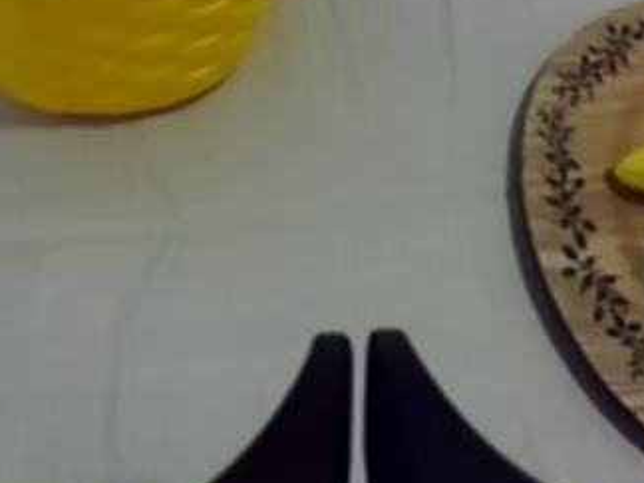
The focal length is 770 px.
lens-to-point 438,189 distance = 380 millimeters
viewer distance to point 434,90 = 409 millimeters
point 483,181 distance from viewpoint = 383 millimeters
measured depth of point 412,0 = 442 millimeters
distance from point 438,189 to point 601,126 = 100 millimeters
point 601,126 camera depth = 392 millimeters
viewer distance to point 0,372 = 319 millimeters
